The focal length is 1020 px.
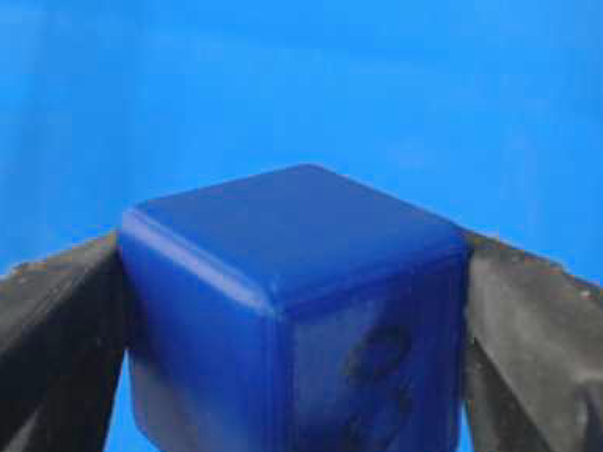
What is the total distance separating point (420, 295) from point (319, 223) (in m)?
0.017

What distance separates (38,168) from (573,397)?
43.1 centimetres

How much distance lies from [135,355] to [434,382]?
0.042 meters

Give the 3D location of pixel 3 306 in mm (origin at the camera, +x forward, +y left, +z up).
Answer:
(114, 33, -9)

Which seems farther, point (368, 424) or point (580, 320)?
point (368, 424)

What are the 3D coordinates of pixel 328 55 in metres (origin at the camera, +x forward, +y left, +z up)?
(0.562, -0.015, 0.094)

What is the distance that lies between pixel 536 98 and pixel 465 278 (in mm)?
442

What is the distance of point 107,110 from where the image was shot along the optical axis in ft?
1.716

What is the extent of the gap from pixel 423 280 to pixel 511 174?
0.412 m

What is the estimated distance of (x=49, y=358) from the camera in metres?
0.113

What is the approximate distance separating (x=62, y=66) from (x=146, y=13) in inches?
2.34

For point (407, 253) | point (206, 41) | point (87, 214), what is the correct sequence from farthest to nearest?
point (206, 41) → point (87, 214) → point (407, 253)

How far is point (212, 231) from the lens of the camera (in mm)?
133

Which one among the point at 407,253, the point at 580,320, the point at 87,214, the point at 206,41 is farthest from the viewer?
the point at 206,41

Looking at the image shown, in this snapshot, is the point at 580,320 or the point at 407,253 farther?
the point at 407,253

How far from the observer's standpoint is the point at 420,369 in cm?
13.7

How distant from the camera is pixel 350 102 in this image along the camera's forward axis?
545 mm

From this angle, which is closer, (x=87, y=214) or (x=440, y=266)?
(x=440, y=266)

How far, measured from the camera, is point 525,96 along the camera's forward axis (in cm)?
56.2

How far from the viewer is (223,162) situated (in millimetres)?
514

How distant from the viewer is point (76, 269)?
13.0 cm

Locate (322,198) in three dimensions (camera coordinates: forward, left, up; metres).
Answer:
(0.146, -0.003, 0.004)

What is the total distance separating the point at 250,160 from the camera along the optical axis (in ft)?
1.695
